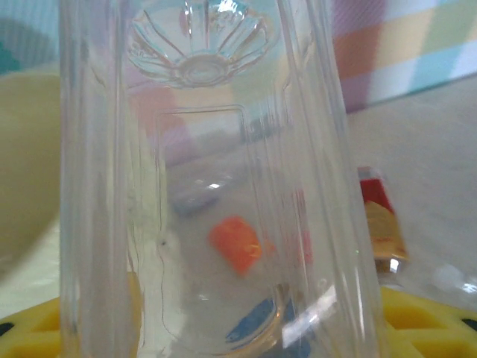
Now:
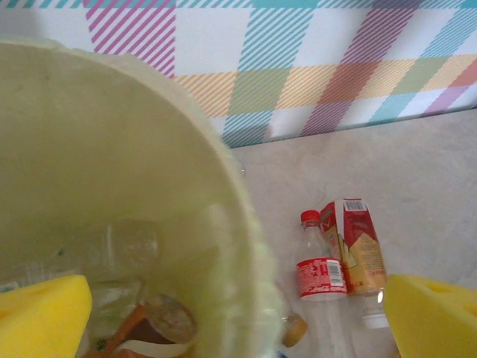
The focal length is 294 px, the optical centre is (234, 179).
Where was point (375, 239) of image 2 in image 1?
[385, 206]
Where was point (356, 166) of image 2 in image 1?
[388, 139]
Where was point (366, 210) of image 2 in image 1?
[376, 178]
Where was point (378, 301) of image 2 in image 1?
[390, 272]
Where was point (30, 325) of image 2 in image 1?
on the gripper
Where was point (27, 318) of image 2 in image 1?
on the gripper
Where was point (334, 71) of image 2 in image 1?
[327, 46]
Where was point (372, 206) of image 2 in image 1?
[405, 178]
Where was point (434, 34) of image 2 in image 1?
out of view
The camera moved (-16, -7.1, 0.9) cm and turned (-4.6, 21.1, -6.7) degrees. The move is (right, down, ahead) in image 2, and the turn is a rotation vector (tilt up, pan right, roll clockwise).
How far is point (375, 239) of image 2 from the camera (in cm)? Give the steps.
Same point in image 1: (385, 206)
Lens distortion: small
With the camera's turn undone = (385, 206) rotated by (4.6, -21.1, 6.7) degrees = (263, 190)
Shift in x = 263 - 375 = -112 px
Pixels from centre = 263 - 234 = 29 px
Depth = (focal length · move right - pixels from centre · move ahead) / shift = (294 · (-16) - 29 · 0.9) / (-112) = (-4704 - 26.1) / (-112) = -4730.1 / (-112) = 42.2 cm
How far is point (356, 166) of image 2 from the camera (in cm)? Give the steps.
Same point in image 1: (388, 139)
Lens distortion: small
With the camera's turn undone = (388, 139) rotated by (4.6, -21.1, 6.7) degrees = (273, 131)
Shift in x = 273 - 356 = -83 px
Pixels from centre = 273 - 234 = 39 px
Depth = (focal length · move right - pixels from centre · move ahead) / shift = (294 · (-16) - 39 · 0.9) / (-83) = (-4704 - 35.1) / (-83) = -4739.1 / (-83) = 57.1 cm
